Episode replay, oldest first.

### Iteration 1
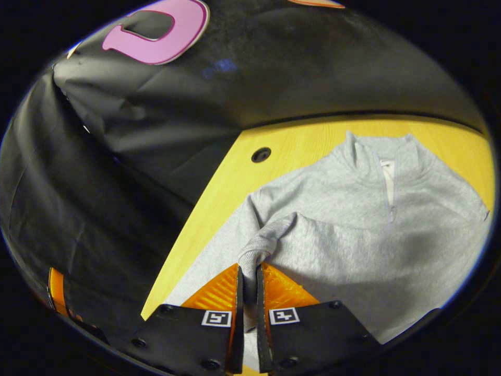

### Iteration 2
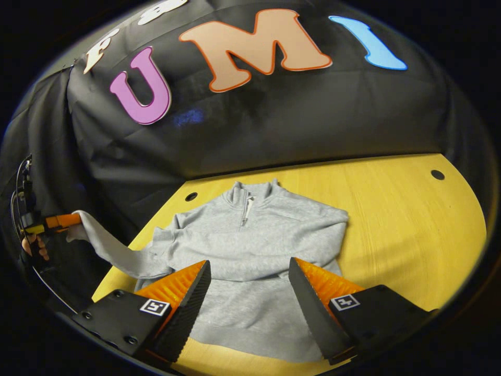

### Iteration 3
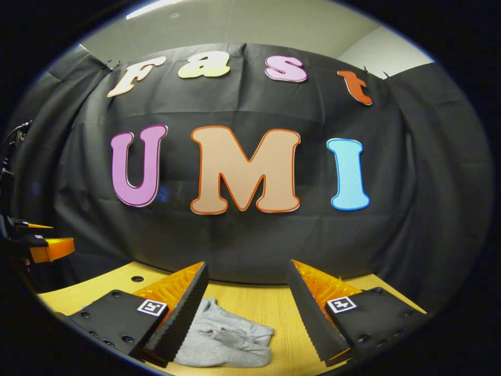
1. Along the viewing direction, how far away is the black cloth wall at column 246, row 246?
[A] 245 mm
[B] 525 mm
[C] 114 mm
[B] 525 mm
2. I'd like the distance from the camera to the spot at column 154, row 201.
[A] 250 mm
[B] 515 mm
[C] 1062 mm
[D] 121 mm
[B] 515 mm
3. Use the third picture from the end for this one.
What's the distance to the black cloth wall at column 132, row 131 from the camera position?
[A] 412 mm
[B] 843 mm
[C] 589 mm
[A] 412 mm
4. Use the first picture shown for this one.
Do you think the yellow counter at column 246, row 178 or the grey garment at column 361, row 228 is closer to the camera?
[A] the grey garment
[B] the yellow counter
[A] the grey garment
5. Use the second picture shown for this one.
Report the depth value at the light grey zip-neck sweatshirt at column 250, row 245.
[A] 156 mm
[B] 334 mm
[B] 334 mm
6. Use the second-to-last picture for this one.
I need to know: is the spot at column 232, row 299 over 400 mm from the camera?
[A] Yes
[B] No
[B] No
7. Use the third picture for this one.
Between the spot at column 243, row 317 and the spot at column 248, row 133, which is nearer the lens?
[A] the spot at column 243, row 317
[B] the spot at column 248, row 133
[A] the spot at column 243, row 317
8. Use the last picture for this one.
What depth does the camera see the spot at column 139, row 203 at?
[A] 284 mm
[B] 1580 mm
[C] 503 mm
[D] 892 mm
[C] 503 mm
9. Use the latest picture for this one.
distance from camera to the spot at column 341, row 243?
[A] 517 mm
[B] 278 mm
[A] 517 mm
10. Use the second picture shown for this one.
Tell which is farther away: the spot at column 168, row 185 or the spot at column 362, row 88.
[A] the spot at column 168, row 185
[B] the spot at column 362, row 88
[A] the spot at column 168, row 185
